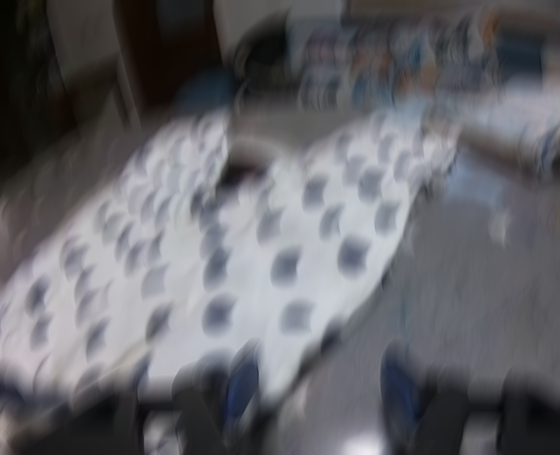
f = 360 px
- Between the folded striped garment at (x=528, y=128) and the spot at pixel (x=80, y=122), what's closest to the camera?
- The folded striped garment at (x=528, y=128)
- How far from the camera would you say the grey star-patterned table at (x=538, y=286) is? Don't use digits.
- Eight inches
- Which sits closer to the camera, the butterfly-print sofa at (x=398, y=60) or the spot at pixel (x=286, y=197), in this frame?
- The spot at pixel (x=286, y=197)
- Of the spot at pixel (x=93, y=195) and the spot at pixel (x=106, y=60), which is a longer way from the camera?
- The spot at pixel (x=106, y=60)
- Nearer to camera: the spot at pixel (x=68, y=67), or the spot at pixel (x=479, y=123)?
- The spot at pixel (x=479, y=123)
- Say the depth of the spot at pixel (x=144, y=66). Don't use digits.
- Ninety-nine inches
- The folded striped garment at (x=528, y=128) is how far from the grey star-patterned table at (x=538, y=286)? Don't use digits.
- Eight inches
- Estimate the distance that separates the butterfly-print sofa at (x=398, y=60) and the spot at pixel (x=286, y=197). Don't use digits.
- Sixty-five inches
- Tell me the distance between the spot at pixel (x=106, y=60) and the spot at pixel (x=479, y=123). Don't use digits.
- One hundred sixteen inches
